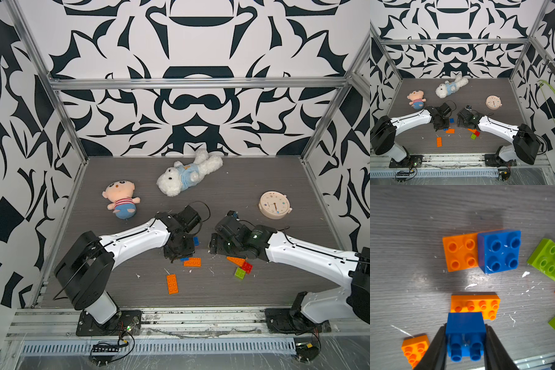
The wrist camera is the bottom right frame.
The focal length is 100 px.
Question: What distance is the blue brick @ x=465, y=321 from the robot's fingertips?
Answer: 2.4 centimetres

Question: How far should you strafe to line up with the orange brick @ x=474, y=304?
Answer: Right: 1.4 centimetres

Question: Given the gripper's current pointing direction, how far ahead of the fingertips is the orange brick @ x=474, y=304?
Answer: 3.3 centimetres

